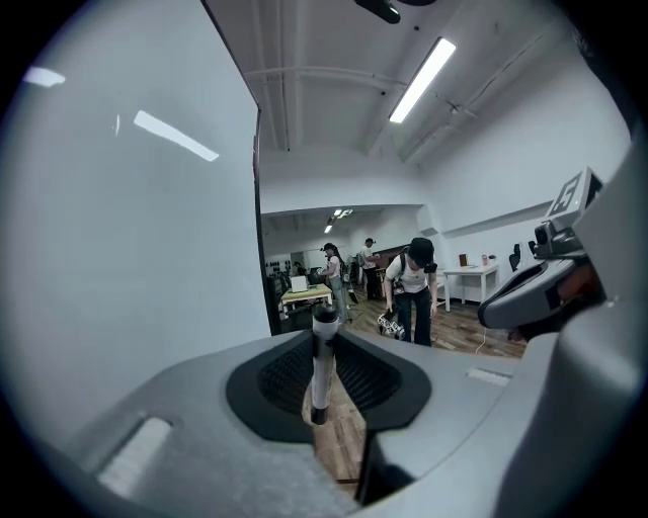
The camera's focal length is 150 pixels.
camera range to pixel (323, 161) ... 8 ft
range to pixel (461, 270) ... 7 ft
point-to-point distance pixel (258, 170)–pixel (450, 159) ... 11 ft
